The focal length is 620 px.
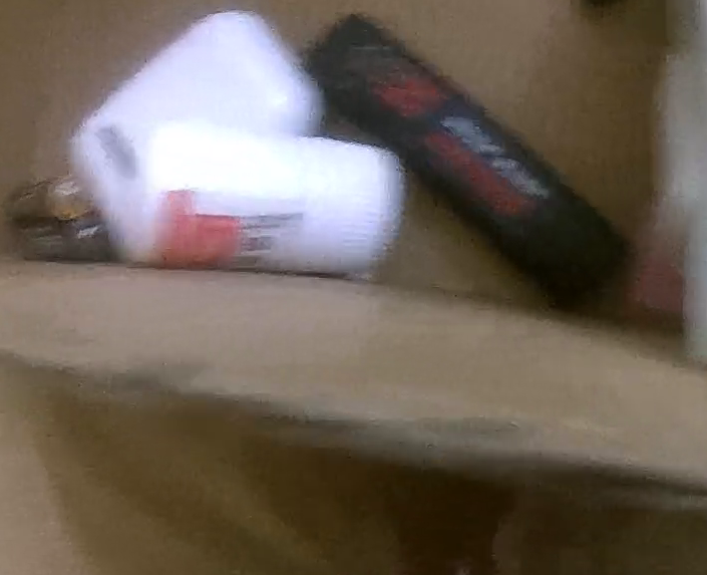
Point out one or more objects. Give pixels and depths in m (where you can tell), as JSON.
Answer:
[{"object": "black stick", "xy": [465, 158], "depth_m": 0.112}, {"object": "open cardboard box", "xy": [394, 380]}]

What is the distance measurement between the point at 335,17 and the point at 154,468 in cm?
10.1

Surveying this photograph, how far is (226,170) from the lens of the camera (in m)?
0.092

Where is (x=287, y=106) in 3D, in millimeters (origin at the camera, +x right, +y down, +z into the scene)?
(-14, -35, 115)

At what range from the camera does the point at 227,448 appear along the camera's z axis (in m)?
0.113

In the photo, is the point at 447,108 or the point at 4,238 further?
the point at 4,238

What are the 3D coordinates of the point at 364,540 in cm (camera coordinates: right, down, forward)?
(0.1, 4.4, 10.2)

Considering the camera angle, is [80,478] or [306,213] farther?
[80,478]

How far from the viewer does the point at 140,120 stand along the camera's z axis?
0.390ft

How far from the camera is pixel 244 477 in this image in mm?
111

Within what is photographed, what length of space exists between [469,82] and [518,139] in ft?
0.061

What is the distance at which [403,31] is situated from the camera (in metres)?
0.125

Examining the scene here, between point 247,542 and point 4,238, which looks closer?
point 247,542

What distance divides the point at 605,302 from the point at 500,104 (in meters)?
0.045

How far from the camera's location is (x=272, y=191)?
0.309ft

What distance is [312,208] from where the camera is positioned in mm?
96

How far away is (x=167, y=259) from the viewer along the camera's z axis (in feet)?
0.298
